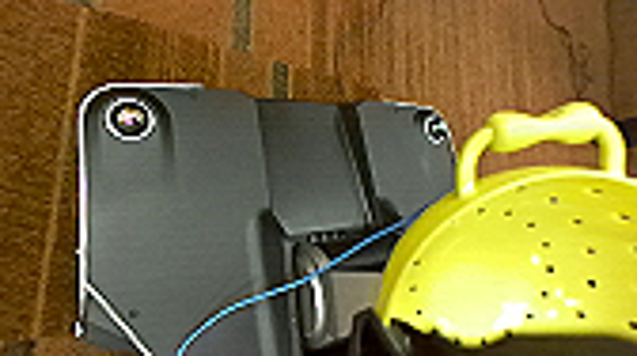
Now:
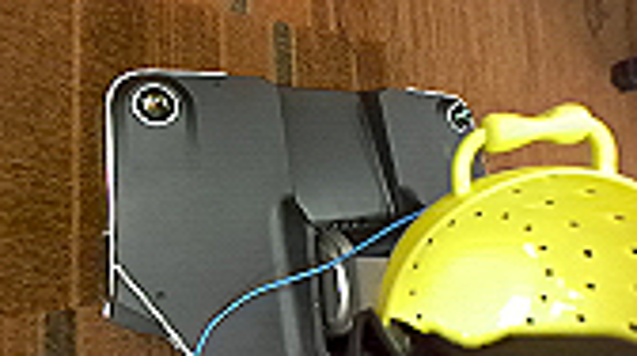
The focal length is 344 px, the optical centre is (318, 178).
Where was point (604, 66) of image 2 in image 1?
hidden
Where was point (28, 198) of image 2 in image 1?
[2, 220]
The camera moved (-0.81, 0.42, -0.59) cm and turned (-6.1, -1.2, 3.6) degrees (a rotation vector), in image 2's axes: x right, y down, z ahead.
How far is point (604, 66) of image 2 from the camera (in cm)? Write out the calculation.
In image 1: hidden, so can't triangulate
Depth by eye ≈ 152.9 cm
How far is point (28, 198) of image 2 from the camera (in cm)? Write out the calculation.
In image 1: (2, 220)
Lens distortion: small
With the camera's turn undone = (2, 220) rotated by (6.1, 1.2, -3.6) degrees = (20, 202)
Shift in x = 20 - 28 = -8 px, too small to triangulate
Depth by eye ≈ 59.3 cm
